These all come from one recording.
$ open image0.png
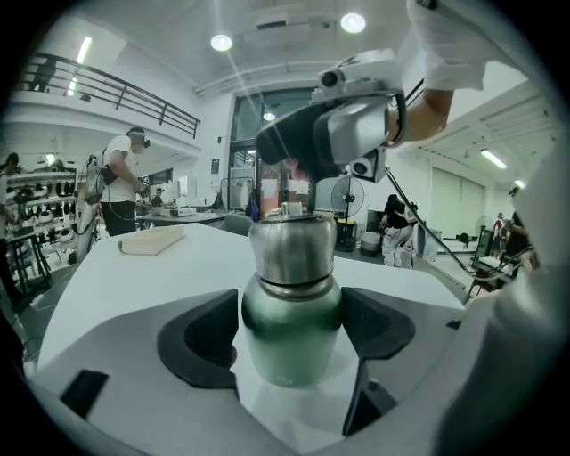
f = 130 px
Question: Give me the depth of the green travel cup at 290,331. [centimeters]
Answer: about 5.8 centimeters

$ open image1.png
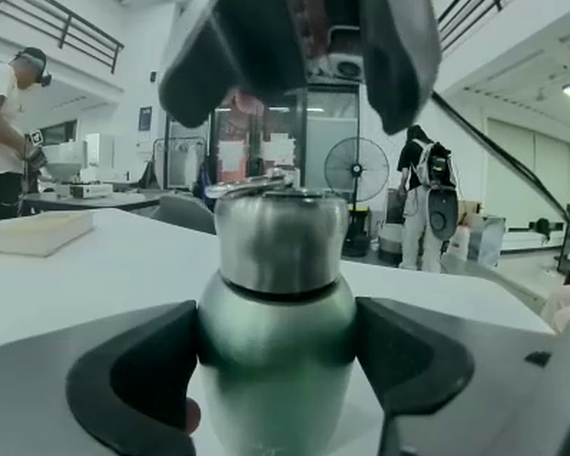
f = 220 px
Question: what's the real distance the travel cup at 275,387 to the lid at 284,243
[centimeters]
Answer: about 5.6 centimeters

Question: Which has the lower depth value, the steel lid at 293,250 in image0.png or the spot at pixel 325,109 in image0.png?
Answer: the steel lid at 293,250 in image0.png

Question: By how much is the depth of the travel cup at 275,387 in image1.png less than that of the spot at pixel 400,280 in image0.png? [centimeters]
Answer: 16.4 centimeters

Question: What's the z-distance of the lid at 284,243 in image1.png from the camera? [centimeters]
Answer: about 6.9 centimeters

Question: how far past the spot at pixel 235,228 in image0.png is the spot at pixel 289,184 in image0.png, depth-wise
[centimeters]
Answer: about 261.7 centimeters

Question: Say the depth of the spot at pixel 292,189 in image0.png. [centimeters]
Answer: about 333.9 centimeters

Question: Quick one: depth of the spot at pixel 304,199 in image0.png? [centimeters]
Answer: about 333.4 centimeters

